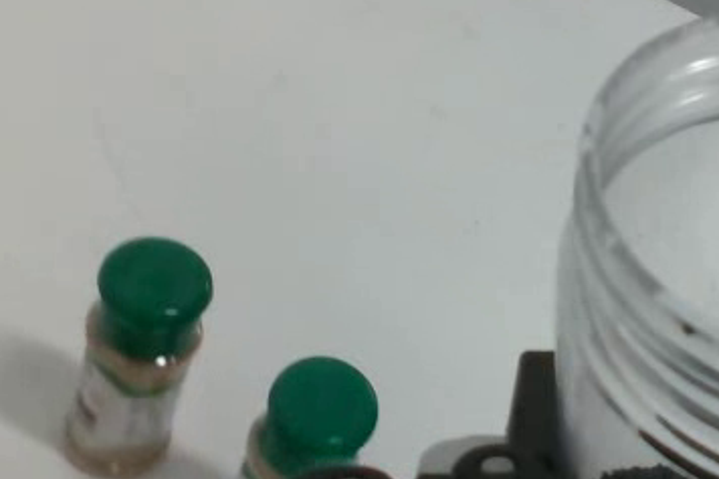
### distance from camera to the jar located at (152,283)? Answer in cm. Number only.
40.4

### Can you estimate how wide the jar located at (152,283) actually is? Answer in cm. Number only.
3.3

